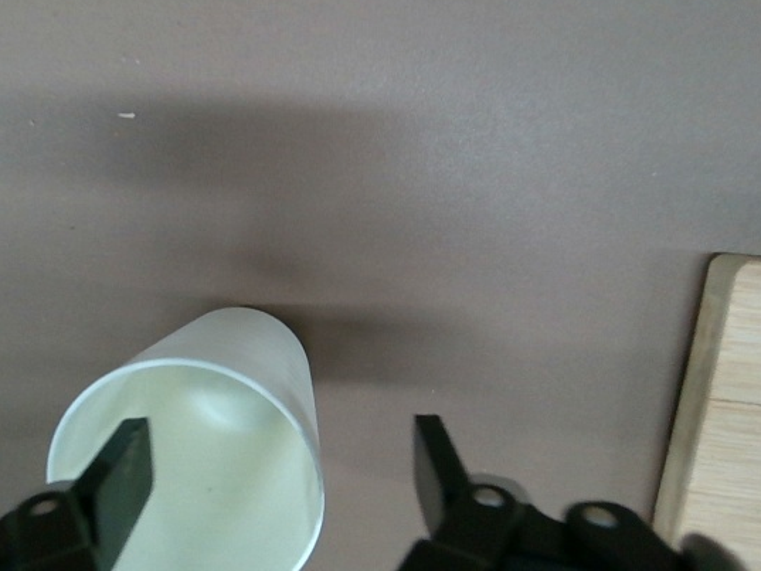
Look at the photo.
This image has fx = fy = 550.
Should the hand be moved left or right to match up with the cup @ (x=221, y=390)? left
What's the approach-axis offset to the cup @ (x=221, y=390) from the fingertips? roughly 6.0 cm
